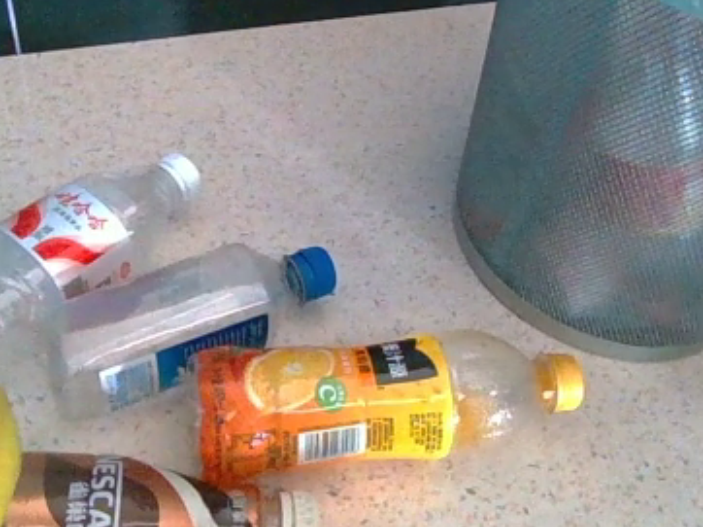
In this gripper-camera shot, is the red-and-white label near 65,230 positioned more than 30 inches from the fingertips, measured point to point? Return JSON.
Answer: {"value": false}
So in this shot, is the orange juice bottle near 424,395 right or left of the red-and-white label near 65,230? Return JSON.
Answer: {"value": "right"}
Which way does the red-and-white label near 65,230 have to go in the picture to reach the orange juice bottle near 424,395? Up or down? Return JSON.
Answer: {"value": "down"}
